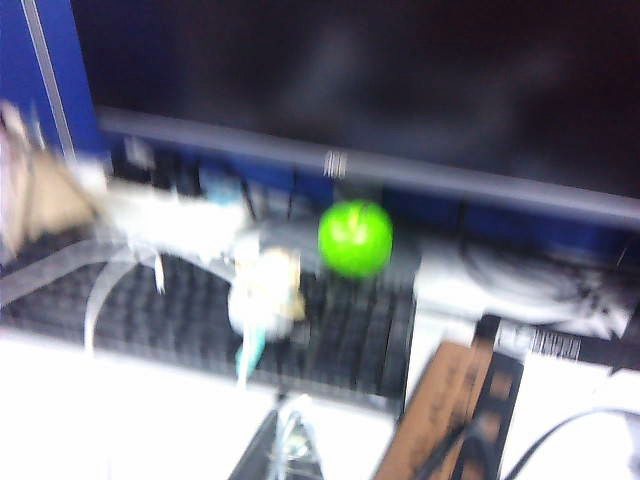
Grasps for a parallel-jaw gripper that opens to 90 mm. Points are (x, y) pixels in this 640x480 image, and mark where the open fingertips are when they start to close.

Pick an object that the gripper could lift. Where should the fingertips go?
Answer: [[214, 303], [317, 289]]

